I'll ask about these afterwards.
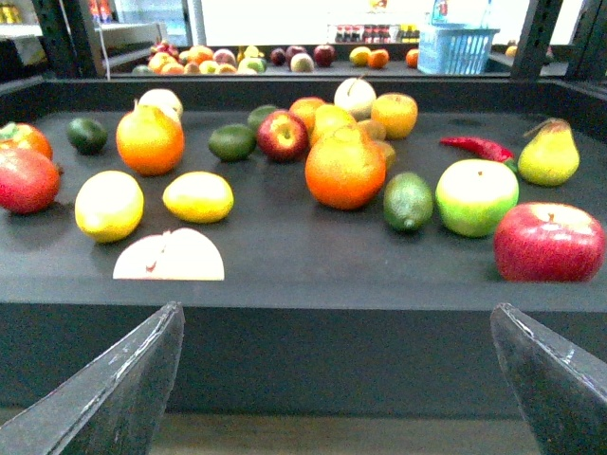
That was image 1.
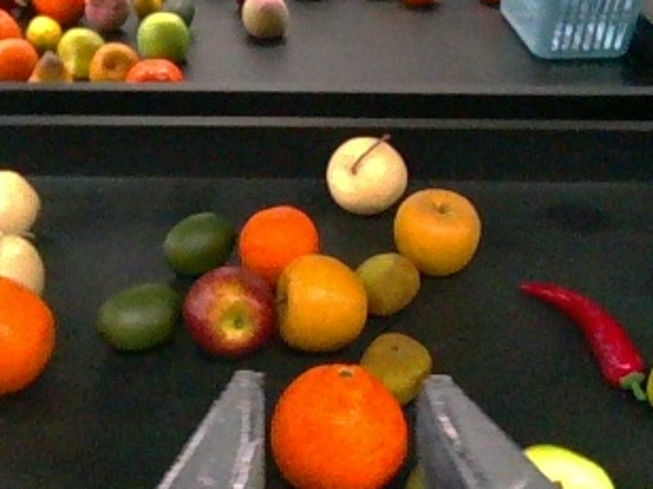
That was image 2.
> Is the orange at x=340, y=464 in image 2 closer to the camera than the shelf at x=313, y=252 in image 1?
No
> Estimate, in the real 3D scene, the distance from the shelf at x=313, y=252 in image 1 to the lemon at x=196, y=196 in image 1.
0.147 m
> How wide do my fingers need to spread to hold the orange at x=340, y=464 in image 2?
0.098 m
